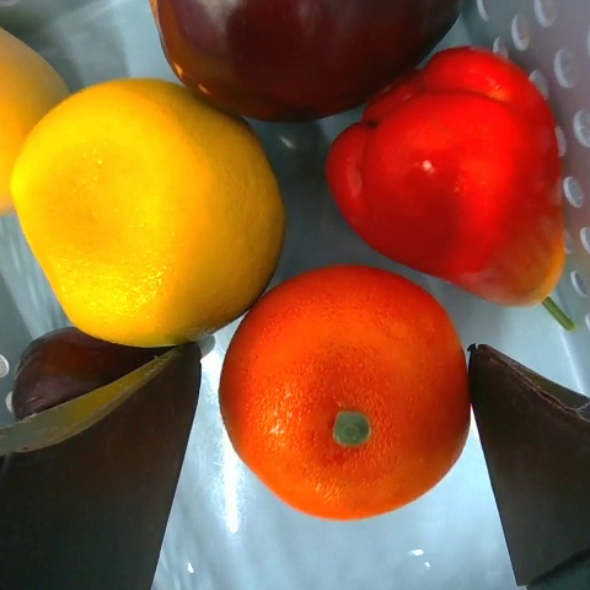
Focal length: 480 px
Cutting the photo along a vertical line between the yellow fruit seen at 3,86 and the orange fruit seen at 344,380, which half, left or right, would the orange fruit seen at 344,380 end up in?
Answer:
right
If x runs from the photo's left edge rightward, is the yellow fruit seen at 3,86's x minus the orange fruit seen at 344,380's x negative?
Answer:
yes
